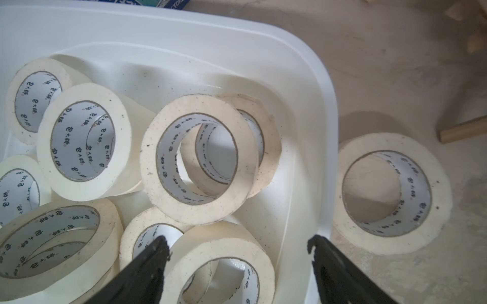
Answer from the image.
After a horizontal flip of this frame, like a selfie preview, where would the art tape roll located at (404, 231) appear: left or right?

Left.

Suppose the image were accidentally flipped horizontally. Would the cream masking-tape roll located at (191, 208) then show up to the right or left of the art tape roll located at (404, 231)?

Right.

